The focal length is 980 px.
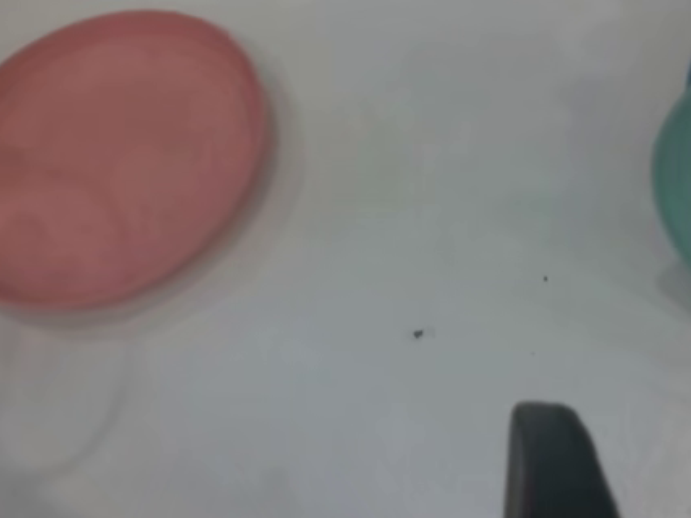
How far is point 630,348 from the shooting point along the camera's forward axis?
0.444m

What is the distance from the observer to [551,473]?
0.105m

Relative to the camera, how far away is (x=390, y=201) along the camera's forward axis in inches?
20.26

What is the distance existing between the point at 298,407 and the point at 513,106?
19.9 centimetres

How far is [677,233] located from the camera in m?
0.400

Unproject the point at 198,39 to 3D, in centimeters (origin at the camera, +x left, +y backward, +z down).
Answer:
(9.0, -59.5, -13.4)

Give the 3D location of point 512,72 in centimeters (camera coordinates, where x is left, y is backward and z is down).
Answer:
(-9.1, -54.1, -10.3)

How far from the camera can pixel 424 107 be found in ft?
1.777

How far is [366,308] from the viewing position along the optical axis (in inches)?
19.07

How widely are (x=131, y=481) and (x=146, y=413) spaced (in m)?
0.034

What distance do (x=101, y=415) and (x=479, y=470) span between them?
0.188 m

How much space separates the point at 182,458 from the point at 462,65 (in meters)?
0.262

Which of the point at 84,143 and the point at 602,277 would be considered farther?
the point at 84,143

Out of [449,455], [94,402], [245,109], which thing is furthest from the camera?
[245,109]

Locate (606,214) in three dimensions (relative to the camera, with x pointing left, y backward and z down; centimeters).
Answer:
(-12.6, -48.2, -2.2)

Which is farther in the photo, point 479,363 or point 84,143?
point 84,143

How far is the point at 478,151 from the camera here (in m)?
0.518

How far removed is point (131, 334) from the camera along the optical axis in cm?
50.8

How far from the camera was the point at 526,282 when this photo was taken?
1.549 feet

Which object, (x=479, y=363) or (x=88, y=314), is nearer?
(x=479, y=363)

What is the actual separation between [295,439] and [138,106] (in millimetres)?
239

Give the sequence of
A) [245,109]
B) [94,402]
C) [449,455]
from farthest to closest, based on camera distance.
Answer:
[245,109] → [94,402] → [449,455]

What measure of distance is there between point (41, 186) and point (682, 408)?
365 mm
